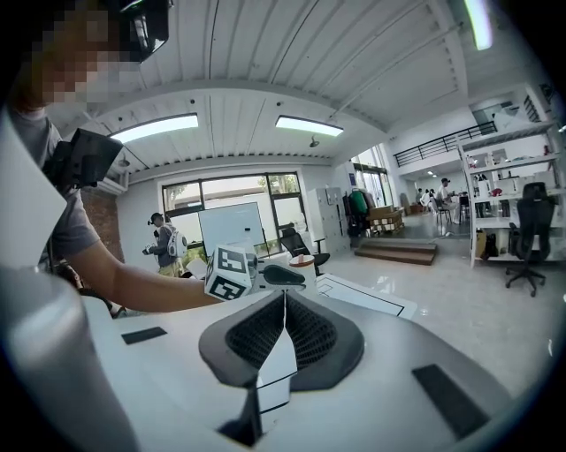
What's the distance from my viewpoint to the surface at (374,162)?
212.0 in
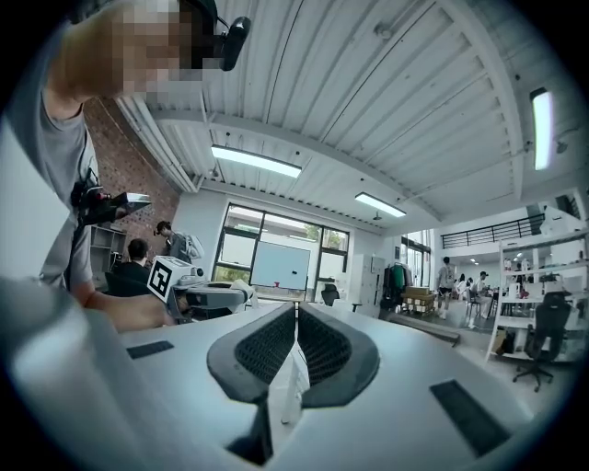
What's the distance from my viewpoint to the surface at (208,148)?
74.4 in
